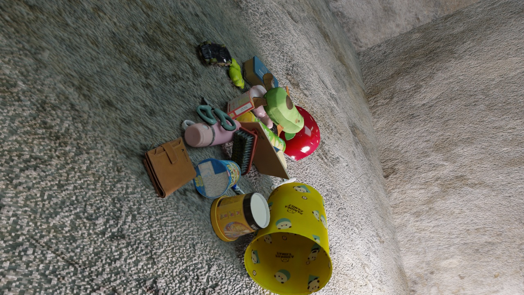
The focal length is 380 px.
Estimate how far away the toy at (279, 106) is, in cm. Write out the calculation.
Edge pixels: (263, 77), (302, 128)
Real size across the line of sight ≈ 22.3 cm
Size in the image = √((302 - 263)² + (128 - 77)²) = 64 px
Depth = focal length × real size / size in the image = 380 × 22.3 / 64 = 132.4 cm
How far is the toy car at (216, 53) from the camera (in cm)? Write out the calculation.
Edge pixels: (199, 53), (230, 53)
Real size across the line of sight ≈ 9.6 cm
Size in the image = 230 - 199 = 31 px
Depth = focal length × real size / size in the image = 380 × 9.6 / 31 = 117.7 cm
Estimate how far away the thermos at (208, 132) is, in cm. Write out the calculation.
Edge pixels: (182, 124), (241, 125)
Real size across the line of sight ≈ 15.9 cm
Size in the image = √((241 - 182)² + (125 - 124)²) = 59 px
Depth = focal length × real size / size in the image = 380 × 15.9 / 59 = 102.4 cm
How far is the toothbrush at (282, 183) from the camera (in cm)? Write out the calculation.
Edge pixels: (270, 188), (296, 178)
Real size across the line of sight ≈ 9.8 cm
Size in the image = √((296 - 270)² + (188 - 178)²) = 28 px
Depth = focal length × real size / size in the image = 380 × 9.8 / 28 = 133.0 cm
